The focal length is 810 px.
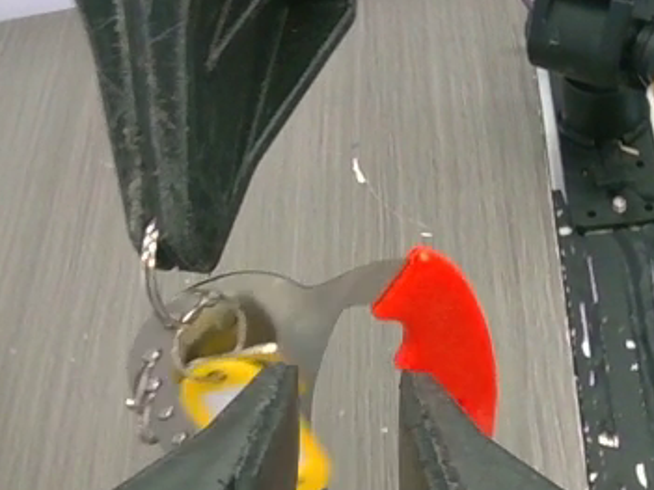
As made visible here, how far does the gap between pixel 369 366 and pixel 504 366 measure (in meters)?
0.094

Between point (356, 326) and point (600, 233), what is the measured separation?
7.46 inches

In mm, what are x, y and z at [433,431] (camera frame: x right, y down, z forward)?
(14, 25, 105)

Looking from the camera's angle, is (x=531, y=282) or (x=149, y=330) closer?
(x=531, y=282)

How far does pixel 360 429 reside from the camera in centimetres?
54.3

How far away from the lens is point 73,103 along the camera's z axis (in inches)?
32.12

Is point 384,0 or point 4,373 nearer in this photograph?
point 4,373

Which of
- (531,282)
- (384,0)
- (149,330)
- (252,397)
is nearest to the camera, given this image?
(252,397)

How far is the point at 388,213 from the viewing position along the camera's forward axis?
2.092ft

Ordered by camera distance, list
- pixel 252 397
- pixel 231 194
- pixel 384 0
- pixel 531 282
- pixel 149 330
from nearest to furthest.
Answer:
1. pixel 252 397
2. pixel 231 194
3. pixel 531 282
4. pixel 149 330
5. pixel 384 0

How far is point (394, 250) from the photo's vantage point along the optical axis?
2.025 ft

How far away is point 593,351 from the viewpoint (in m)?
0.530

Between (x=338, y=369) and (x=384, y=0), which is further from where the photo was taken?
(x=384, y=0)

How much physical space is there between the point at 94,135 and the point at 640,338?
52.6 centimetres

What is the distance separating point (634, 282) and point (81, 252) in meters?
0.450

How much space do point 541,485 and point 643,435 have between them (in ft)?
1.484

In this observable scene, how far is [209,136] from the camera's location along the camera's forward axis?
0.499 feet

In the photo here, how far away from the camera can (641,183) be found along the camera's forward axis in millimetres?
581

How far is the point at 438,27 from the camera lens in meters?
0.742

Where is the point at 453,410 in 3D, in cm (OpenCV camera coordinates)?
(1.8, 2.4, 11.4)

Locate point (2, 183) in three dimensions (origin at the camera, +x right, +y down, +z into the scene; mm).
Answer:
(-305, -57, 775)

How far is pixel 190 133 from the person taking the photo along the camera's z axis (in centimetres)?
14.6

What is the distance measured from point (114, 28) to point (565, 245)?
484 mm
